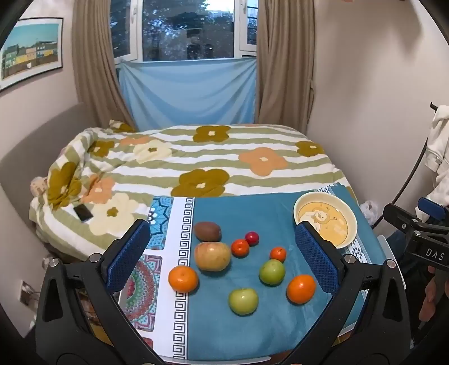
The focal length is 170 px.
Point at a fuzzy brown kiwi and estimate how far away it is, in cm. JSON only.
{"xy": [207, 231], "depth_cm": 37.0}
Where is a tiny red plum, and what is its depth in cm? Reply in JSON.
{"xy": [252, 238], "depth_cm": 36.5}
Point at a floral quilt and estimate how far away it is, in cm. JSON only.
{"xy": [196, 157], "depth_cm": 102.7}
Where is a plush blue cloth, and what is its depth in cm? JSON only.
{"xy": [252, 219], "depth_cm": 43.9}
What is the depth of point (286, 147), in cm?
110.0
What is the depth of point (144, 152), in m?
1.057
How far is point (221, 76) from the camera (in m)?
1.320
